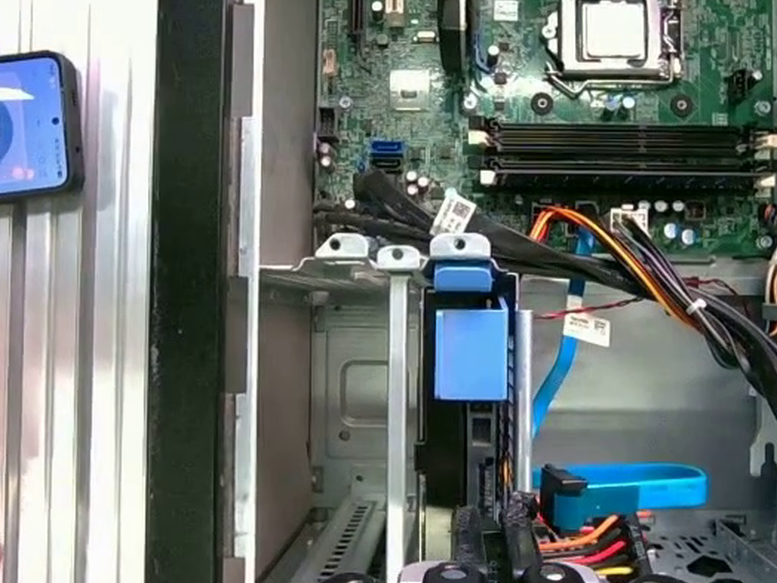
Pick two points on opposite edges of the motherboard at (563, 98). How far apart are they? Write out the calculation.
Real size ≈ 24.3 cm
Opposite edges: (319, 98), (774, 98)
Size in the image = 774 − 319 = 455 px
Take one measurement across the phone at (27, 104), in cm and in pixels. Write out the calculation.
Real size ≈ 7.7 cm
Opposite edges: (24, 54), (33, 193)
Size in the image = √((33 − 24)² + (193 − 54)²) = 139 px
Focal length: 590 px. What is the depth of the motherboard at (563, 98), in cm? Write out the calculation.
Distance from the camera = focal length × real size ÷ size in the image = 590 × 24.3 ÷ 455 = 31.5 cm
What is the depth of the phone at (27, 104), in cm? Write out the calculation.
Distance from the camera = focal length × real size ÷ size in the image = 590 × 7.7 ÷ 139 = 32.7 cm
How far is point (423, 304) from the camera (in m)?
0.177
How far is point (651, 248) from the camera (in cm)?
26.4
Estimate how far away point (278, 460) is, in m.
0.255
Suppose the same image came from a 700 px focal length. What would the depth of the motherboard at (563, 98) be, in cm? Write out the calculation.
Distance from the camera = focal length × real size ÷ size in the image = 700 × 24.3 ÷ 455 = 37.4 cm
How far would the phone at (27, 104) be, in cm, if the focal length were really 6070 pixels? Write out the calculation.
Distance from the camera = focal length × real size ÷ size in the image = 6070 × 7.7 ÷ 139 = 336.3 cm
